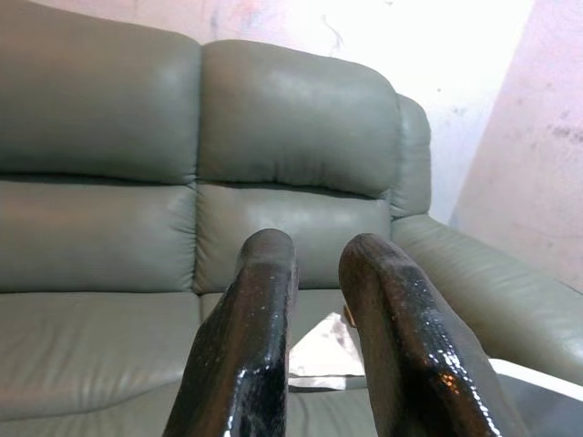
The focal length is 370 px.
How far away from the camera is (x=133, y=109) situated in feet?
2.653

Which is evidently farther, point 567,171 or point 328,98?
point 567,171

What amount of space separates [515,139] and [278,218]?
3.053ft

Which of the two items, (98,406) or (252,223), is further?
(252,223)

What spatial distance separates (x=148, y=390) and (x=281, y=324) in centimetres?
59.4

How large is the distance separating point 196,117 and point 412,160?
61.2 centimetres

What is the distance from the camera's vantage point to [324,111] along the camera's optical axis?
878 millimetres

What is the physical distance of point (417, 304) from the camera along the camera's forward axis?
0.210ft

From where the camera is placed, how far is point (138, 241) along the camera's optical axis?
2.671 ft

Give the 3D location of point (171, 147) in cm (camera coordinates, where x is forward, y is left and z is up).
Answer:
(83.1, 28.3, 16.3)

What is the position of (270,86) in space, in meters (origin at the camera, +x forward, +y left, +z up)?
(0.845, 0.062, 0.306)

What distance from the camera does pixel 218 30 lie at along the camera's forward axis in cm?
100.6

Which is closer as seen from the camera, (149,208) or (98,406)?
(98,406)

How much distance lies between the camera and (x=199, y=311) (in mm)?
791

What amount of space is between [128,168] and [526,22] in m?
1.383

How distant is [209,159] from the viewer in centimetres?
85.7

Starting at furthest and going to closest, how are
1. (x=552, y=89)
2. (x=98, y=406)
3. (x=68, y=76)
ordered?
(x=552, y=89)
(x=68, y=76)
(x=98, y=406)

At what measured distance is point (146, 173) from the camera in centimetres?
84.0

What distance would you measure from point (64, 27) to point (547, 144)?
138.5 centimetres

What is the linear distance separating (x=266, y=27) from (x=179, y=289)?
75.6 cm

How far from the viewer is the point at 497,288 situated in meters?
0.818

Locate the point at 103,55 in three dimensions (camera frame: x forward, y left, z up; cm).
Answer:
(81.3, 43.2, 36.8)

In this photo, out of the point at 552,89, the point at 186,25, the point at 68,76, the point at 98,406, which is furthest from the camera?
the point at 552,89
